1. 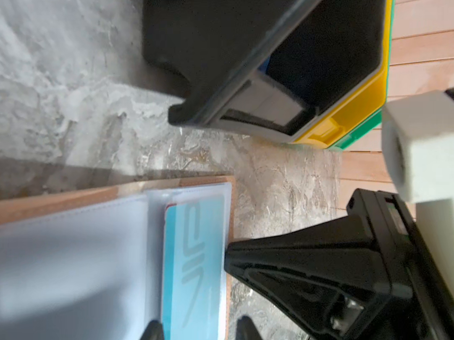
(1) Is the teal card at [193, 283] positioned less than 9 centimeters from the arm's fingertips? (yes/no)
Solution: yes
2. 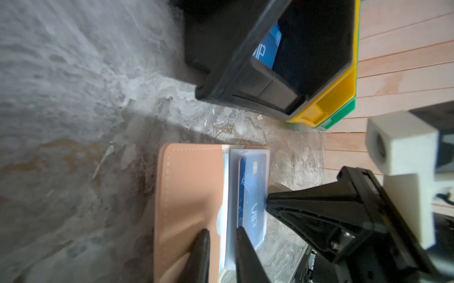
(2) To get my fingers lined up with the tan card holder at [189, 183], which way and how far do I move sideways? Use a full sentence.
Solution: The lateral shift required before the jaws line up with the tan card holder at [189, 183] is 1.6 centimeters left.
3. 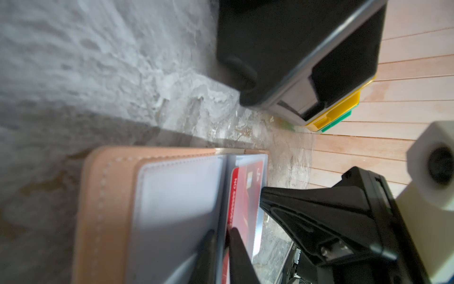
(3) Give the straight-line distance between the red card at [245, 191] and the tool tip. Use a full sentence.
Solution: Right now, the red card at [245, 191] is 3.5 centimeters from the gripper tips.
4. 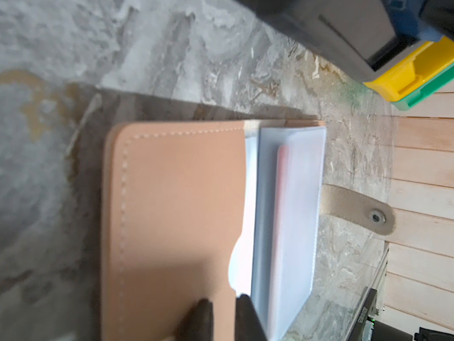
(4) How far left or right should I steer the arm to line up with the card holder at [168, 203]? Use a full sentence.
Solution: The left/right gap between the gripper fingers and the card holder at [168, 203] measures 1.4 centimeters left.
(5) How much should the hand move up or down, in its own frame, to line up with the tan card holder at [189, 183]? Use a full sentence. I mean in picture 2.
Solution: In the tool frame, the up-or-down offset from the tool line to the tan card holder at [189, 183] is 3.3 centimeters up.
